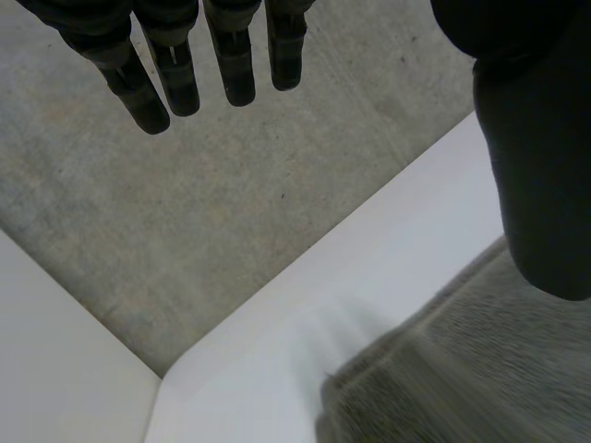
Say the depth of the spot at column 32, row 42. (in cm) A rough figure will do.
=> 51 centimetres.
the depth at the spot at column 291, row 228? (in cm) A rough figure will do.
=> Somewhere near 62 centimetres.
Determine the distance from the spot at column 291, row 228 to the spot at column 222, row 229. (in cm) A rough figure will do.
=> About 12 centimetres apart.
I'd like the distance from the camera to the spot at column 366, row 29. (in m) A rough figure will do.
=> Around 0.60 metres.
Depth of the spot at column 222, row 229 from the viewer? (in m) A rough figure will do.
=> About 0.60 metres from the camera.
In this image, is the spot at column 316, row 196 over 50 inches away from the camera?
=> no
